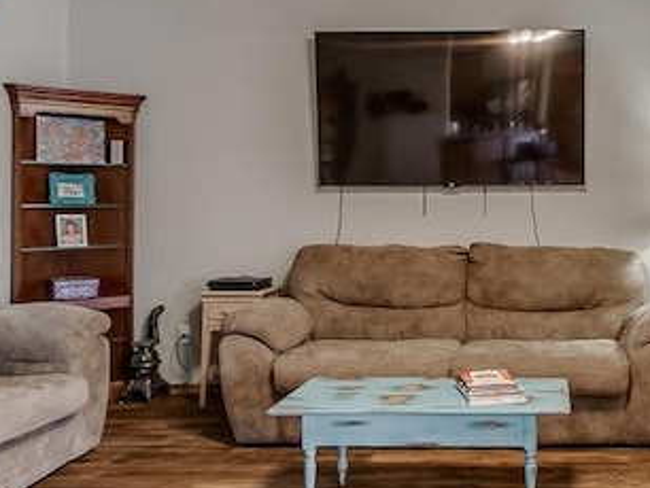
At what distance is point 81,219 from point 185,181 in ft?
2.04

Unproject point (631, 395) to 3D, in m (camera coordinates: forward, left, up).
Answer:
(3.53, -1.44, -0.72)

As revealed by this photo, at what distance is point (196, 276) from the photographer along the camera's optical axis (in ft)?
16.5

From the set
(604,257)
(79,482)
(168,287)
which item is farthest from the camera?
(168,287)

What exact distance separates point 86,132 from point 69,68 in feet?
1.91

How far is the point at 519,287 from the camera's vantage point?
428 centimetres

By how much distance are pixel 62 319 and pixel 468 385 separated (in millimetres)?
1893

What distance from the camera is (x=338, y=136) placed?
4722 millimetres

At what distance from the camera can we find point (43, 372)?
12.1 ft

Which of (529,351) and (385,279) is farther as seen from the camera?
(385,279)

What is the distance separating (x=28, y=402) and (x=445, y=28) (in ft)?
9.70

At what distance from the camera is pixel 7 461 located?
11.0 feet

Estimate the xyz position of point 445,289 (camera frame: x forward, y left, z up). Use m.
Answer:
(4.39, -0.69, -0.26)

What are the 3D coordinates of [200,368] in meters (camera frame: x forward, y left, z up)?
(4.95, 0.72, -0.73)

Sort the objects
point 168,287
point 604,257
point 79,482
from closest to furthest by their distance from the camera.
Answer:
point 79,482
point 604,257
point 168,287

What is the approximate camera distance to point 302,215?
4.87 metres

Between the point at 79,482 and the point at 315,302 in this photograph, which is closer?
the point at 79,482

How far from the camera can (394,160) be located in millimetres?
4662

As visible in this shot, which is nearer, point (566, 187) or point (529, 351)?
point (529, 351)

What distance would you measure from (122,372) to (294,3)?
8.09 ft

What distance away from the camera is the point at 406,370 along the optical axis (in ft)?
12.2

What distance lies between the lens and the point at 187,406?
15.6ft

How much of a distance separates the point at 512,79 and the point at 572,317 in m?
1.44
